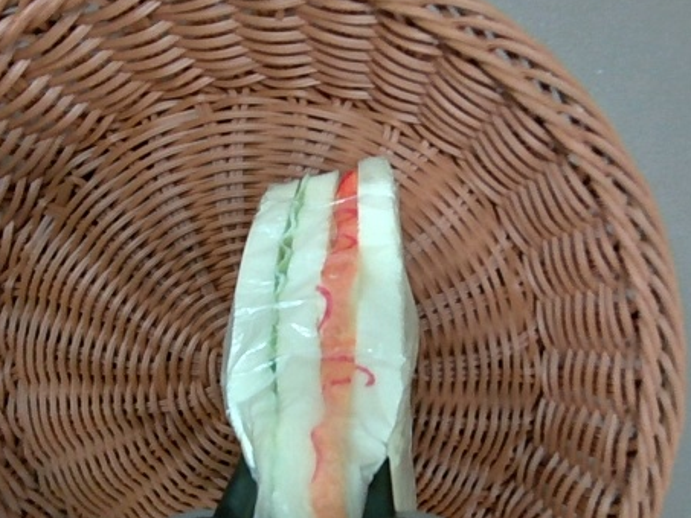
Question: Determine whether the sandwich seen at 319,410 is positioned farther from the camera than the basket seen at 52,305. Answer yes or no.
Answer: no

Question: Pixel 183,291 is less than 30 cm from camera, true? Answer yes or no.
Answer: yes

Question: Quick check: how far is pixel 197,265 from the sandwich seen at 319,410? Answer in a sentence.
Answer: A straight line from pixel 197,265 to the sandwich seen at 319,410 would be 11.1 cm long.

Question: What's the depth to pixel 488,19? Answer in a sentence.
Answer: The depth of pixel 488,19 is 17.7 cm.

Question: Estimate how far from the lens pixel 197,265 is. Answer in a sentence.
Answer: The distance between the lens and pixel 197,265 is 23.4 cm.

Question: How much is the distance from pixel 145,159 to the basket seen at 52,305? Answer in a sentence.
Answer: The Euclidean distance from pixel 145,159 to the basket seen at 52,305 measures 7.0 cm.

